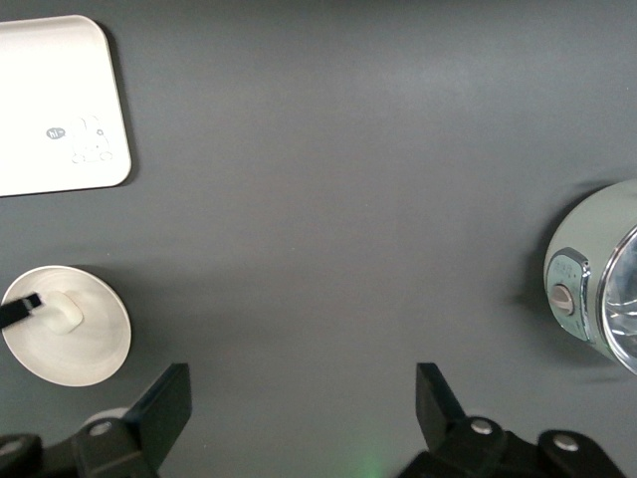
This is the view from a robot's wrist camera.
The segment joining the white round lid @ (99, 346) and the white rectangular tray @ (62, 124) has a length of 0.339 m.
